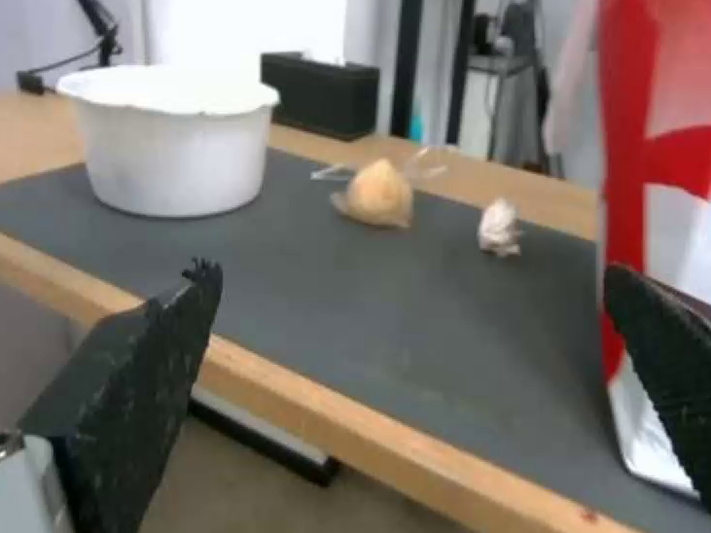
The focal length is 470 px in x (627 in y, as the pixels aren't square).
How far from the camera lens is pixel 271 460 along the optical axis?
4.562 ft

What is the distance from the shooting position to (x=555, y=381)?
13.62 inches

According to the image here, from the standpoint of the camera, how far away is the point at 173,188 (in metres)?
0.491

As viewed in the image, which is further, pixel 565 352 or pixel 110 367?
pixel 565 352

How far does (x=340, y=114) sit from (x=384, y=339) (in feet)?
1.793

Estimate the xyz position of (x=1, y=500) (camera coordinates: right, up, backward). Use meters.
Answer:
(-0.047, -0.023, -0.065)

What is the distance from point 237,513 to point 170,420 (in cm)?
127.3

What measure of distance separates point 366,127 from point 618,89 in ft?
2.111

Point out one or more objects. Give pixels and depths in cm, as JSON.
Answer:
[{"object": "white bowl", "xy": [172, 137], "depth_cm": 46.7}, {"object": "mat", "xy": [351, 299], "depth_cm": 42.0}]

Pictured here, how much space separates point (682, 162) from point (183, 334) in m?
0.263

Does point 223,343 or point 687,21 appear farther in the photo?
point 223,343

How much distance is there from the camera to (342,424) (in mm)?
302

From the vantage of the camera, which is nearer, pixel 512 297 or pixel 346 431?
pixel 346 431

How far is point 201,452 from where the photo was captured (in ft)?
4.588

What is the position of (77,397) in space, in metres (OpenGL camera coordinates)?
(-0.045, -0.016, -0.079)

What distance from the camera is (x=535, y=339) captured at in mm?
389

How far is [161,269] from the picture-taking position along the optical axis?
436 mm

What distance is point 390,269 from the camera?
18.46 inches
